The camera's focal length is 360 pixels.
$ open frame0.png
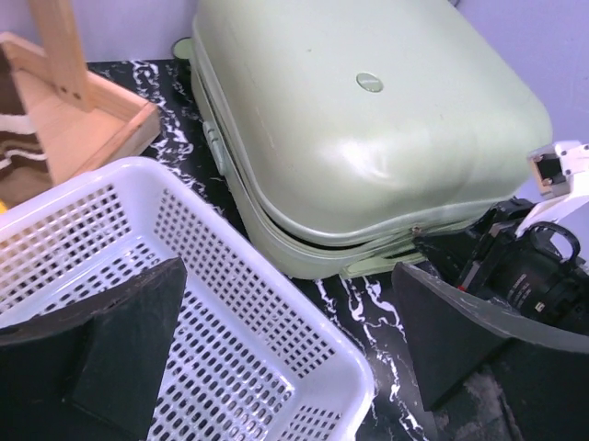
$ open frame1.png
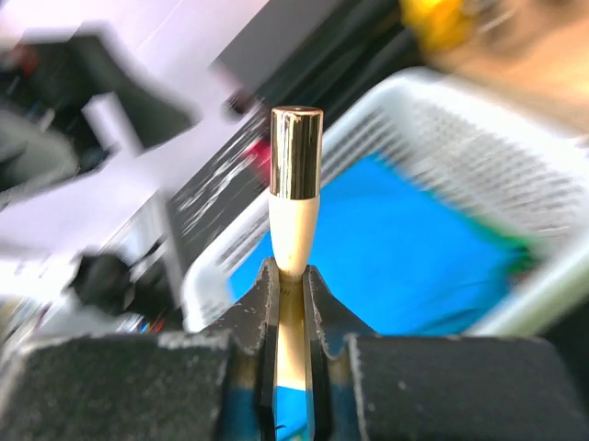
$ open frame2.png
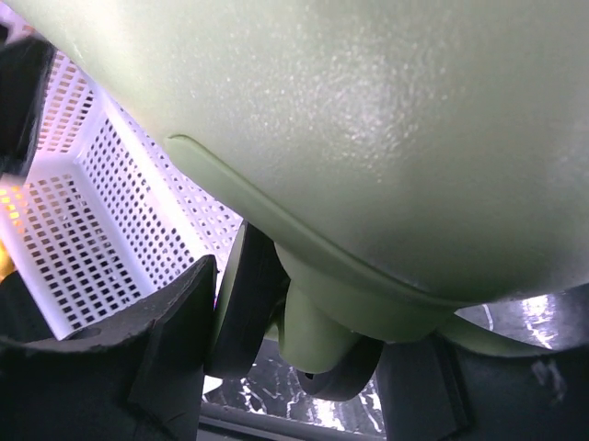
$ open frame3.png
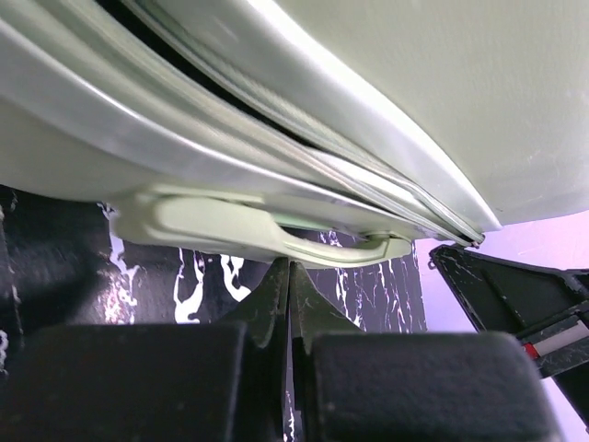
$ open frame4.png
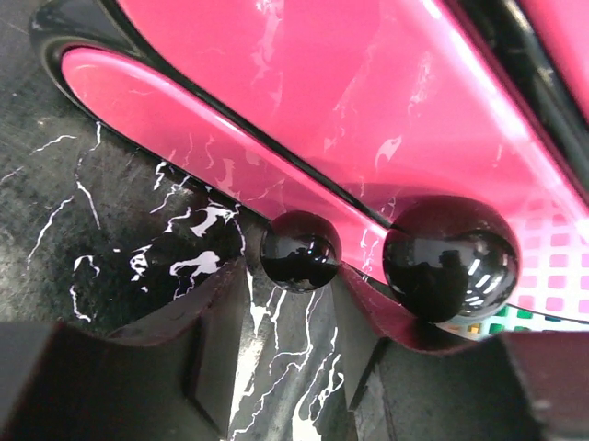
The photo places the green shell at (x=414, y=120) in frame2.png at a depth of five centimetres.
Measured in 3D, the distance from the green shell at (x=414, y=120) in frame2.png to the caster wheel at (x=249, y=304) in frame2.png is seven centimetres.
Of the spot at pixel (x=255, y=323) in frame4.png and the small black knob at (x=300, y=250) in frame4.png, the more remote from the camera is the spot at pixel (x=255, y=323) in frame4.png.
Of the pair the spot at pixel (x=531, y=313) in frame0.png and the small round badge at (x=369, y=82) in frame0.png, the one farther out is the small round badge at (x=369, y=82) in frame0.png.
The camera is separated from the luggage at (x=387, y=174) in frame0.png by thirty-two centimetres.
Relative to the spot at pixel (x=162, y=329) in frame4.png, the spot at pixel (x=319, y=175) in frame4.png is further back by two centimetres.
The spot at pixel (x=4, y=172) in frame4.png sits eleven centimetres from the camera.
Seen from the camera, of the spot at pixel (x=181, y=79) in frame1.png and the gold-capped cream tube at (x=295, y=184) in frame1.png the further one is the spot at pixel (x=181, y=79) in frame1.png.
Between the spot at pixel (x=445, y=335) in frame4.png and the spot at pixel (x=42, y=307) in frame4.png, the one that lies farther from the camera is the spot at pixel (x=42, y=307) in frame4.png.
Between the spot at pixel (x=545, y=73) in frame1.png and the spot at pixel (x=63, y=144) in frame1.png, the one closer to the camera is the spot at pixel (x=63, y=144) in frame1.png.
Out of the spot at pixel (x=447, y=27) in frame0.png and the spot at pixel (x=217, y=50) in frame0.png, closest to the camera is the spot at pixel (x=217, y=50) in frame0.png.
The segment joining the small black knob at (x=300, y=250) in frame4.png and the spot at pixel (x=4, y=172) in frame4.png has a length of ten centimetres.
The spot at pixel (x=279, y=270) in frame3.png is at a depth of twelve centimetres.
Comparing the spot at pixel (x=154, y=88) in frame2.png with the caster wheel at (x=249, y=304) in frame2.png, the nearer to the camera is the spot at pixel (x=154, y=88) in frame2.png.
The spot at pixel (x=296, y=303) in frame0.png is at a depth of thirty-five centimetres.
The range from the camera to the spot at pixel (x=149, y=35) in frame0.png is fifty-nine centimetres.
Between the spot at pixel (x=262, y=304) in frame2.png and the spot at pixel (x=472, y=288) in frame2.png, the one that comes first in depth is the spot at pixel (x=472, y=288) in frame2.png.
